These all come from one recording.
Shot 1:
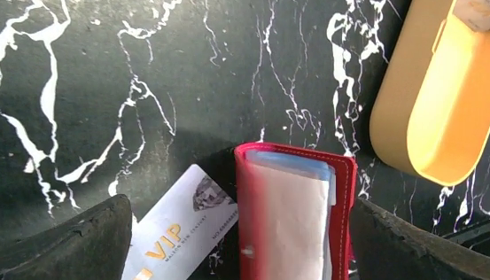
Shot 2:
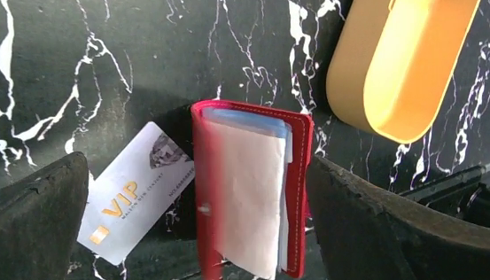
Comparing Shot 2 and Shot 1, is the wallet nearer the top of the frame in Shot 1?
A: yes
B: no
B
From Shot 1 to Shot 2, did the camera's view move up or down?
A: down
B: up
A
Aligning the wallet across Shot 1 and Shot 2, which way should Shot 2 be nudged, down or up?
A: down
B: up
A
